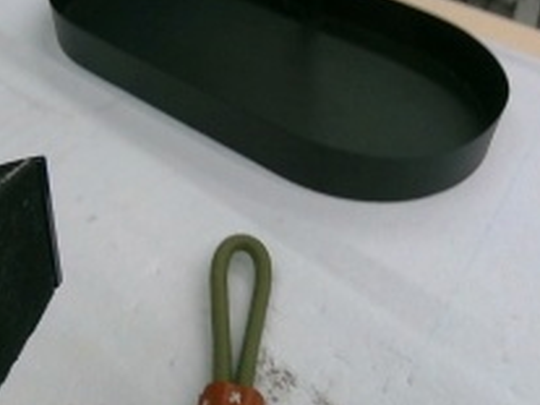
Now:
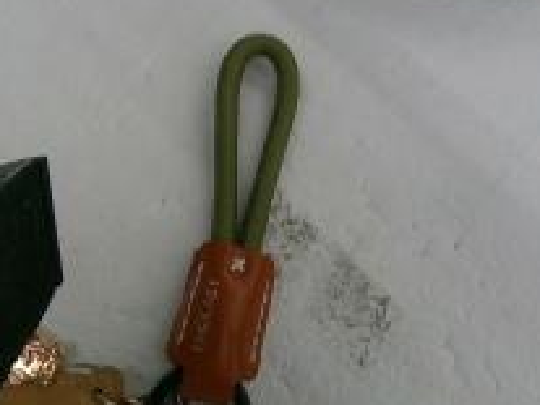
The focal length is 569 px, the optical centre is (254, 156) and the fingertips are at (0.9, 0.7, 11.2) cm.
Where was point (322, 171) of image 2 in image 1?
[295, 331]
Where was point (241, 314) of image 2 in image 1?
out of view
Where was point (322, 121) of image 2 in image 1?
[291, 295]
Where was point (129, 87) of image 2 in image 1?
[143, 281]
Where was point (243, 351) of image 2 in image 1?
out of view
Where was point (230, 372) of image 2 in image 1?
out of view
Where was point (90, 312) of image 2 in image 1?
out of view
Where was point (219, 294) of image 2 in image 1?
out of view
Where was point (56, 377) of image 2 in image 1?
out of view
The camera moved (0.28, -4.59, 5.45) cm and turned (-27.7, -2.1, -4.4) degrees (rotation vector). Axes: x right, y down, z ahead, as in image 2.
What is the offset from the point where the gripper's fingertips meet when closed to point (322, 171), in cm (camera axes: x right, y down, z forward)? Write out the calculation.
Match in image 1: (295, 331)
Lens distortion: small
Without the rotation = (295, 331) rotated by (27.7, 2.1, 4.4) degrees = (312, 53)
Parallax in y = 53 - 171 = -118 px
Pixels from centre = 53 - 156 = -103 px
Depth = (focal length × move down - pixels from centre × move ahead) / parallax = (569 × (-4.59) - (-103) × 5.45) / (-118) = (-2611.71 - (-561.35)) / (-118) = -2050.36 / (-118) = 17.4 cm
Right of the camera = (x - centre x) × depth / focal length = (322 - 254) × 17.4 / 569 = 2.1 cm
Down from the camera = (y - centre y) × depth / focal length = (171 - 156) × 17.4 / 569 = 0.5 cm
From the fingertips = (right, down, depth) - fingertips = (2.1, 0.5, 17.4) - (0.9, 0.7, 11.2) = (1.2, -0.2, 6.2) cm
Between the fingers? no
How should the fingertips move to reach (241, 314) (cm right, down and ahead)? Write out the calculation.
Match in image 1: out of view, so can't triangulate
Depth by eye ≈ 14.7 cm
Right of the camera = (x - centre x) × depth / focal length = (241 - 254) × 14.7 / 569 = -0.3 cm
Down from the camera = (y - centre y) × depth / focal length = (314 - 156) × 14.7 / 569 = 4.1 cm
From the fingertips = (right, down, depth) - fingertips = (-0.3, 4.1, 14.7) - (0.9, 0.7, 11.2) = (-1.2, 3.4, 3.5) cm
Between the fingers? no
